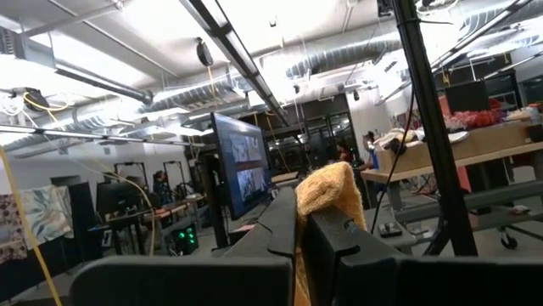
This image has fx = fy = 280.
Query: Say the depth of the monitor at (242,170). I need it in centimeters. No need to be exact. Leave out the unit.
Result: 121
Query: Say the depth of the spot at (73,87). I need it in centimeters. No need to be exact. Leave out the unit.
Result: 410
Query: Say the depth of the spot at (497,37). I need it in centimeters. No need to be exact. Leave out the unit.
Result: 462
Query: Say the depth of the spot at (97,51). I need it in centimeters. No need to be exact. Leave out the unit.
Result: 355
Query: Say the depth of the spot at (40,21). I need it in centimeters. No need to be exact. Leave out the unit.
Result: 282
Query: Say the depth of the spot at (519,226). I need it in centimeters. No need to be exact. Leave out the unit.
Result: 299
